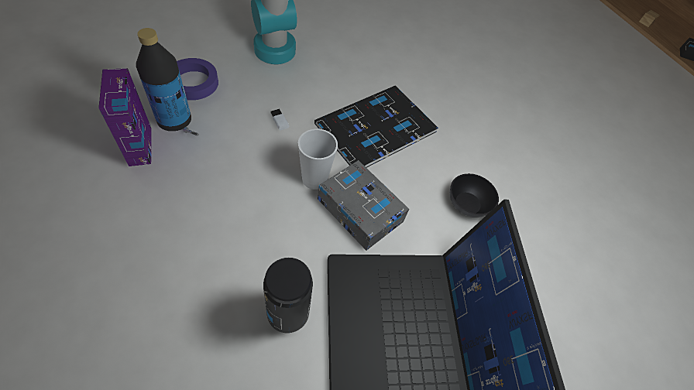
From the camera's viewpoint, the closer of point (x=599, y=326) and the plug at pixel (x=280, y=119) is point (x=599, y=326).
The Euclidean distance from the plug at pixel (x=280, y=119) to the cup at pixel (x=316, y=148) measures 0.149 m.
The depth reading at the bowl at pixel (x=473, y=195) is 0.869 m.
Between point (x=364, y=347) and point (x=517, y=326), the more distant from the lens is point (x=364, y=347).
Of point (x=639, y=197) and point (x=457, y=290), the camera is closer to point (x=457, y=290).
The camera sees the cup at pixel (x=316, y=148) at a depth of 0.814 m.
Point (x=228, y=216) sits 0.782 m from the camera.
